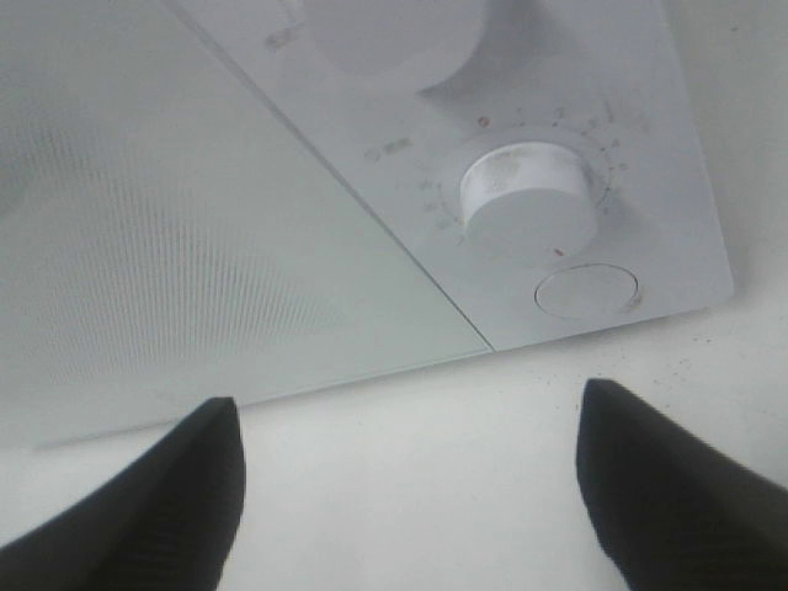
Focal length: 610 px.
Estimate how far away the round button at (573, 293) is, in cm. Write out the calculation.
True size: about 3.5 cm
Edges: (536, 300), (638, 283)
Apparent size = sqrt((638 - 536)^2 + (300 - 283)^2) = 103 px
Depth = focal length * true size / apparent size = 610 * 3.5 / 103 = 20.7 cm
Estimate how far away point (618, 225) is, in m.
0.19
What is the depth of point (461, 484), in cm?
25.7
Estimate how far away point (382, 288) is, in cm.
22.2
